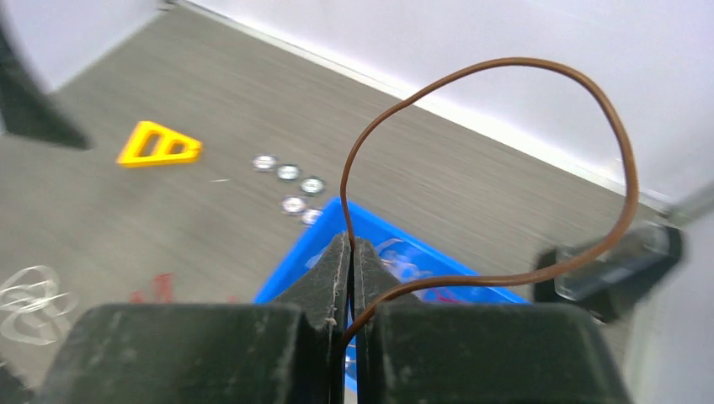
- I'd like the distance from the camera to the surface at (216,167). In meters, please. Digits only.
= 0.641
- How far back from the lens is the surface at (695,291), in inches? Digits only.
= 20.4
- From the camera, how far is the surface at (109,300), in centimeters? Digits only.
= 53.2
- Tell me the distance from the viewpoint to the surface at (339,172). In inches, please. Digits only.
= 25.1
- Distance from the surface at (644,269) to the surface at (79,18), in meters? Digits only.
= 1.087
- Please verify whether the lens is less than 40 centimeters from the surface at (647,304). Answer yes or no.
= no
